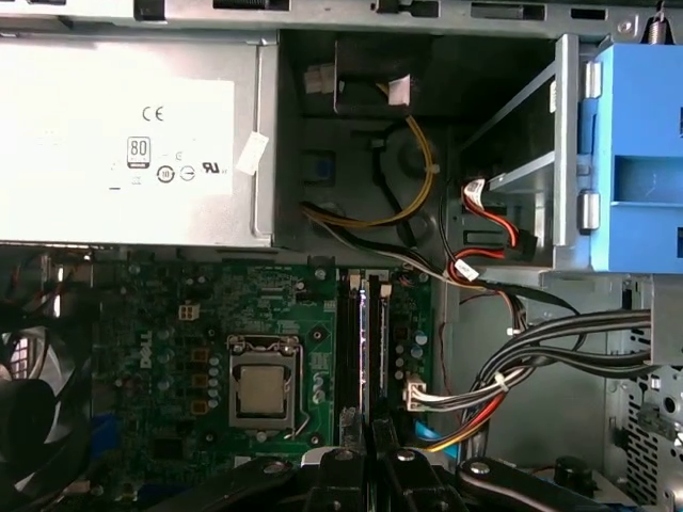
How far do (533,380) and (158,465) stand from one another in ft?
0.930

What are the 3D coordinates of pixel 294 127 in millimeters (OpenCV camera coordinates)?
(-24, -71, 222)

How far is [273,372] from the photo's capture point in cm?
29.3

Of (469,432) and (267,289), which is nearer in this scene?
(469,432)

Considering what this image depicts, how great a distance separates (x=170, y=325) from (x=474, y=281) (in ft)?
0.680

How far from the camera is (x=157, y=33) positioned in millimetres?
156

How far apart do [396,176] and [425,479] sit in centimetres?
24.5

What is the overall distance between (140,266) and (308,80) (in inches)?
6.96

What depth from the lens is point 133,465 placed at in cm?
29.8

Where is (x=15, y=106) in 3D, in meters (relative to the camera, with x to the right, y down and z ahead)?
(-0.121, -0.058, 0.157)

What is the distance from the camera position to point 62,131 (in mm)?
157

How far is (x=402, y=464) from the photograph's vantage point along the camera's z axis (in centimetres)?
10.2

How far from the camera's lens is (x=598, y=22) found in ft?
0.495

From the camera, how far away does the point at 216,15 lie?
0.486 ft

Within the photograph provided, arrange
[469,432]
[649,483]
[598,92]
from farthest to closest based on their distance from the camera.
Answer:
[649,483] > [469,432] > [598,92]

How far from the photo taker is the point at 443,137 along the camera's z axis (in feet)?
1.006

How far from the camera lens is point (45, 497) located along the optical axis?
0.702 ft

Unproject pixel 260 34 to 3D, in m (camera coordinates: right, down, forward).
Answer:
(-0.029, -0.085, 0.157)

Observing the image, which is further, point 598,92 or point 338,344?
point 338,344

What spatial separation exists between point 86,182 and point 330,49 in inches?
4.27

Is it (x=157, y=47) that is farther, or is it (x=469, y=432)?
(x=469, y=432)

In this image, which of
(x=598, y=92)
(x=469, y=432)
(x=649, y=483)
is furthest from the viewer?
(x=649, y=483)

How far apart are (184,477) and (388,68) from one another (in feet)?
0.969
